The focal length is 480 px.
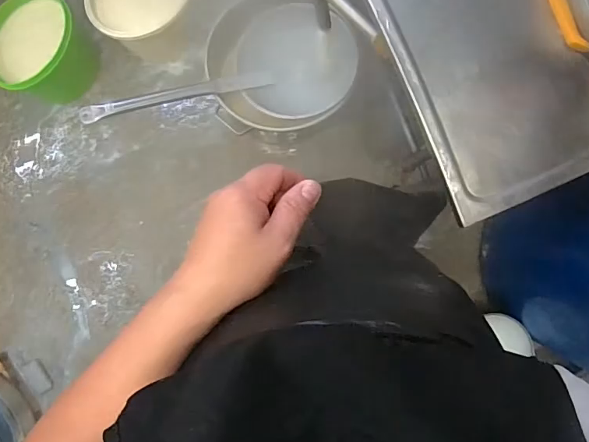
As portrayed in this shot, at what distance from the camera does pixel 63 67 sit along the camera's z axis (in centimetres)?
133.4

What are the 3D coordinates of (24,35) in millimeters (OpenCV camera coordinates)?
(-708, -486, 1044)

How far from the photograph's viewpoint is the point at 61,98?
4.473ft

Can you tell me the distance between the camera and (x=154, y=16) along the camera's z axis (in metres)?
1.107

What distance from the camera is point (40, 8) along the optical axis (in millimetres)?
1039

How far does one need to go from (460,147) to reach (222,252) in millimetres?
424

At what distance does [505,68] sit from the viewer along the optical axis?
25.24 inches

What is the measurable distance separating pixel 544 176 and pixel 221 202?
510 millimetres

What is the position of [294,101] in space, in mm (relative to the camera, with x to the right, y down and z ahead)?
(-1, -285, 1127)

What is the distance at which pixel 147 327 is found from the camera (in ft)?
1.149

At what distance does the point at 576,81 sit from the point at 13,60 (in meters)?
1.271

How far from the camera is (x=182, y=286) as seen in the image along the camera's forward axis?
1.158 ft

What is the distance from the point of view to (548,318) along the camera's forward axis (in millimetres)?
996

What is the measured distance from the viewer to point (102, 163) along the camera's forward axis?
1374 millimetres

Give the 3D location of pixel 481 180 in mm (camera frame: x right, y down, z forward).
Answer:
(263, -58, 642)
